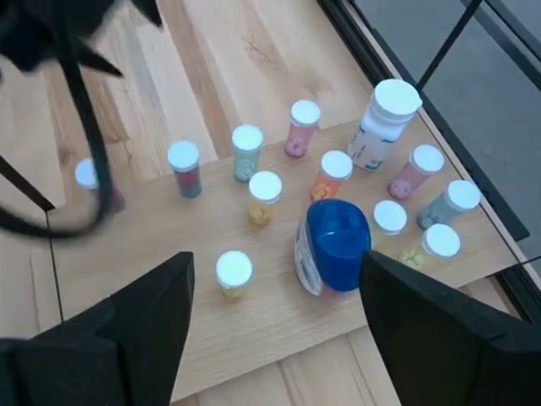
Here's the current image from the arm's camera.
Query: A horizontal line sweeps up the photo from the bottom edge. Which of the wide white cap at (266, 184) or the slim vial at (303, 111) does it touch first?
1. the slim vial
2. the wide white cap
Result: 2
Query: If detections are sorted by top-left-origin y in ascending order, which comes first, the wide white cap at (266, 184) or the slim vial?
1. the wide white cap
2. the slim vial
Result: 2
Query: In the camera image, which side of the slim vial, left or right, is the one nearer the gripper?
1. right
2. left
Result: 2
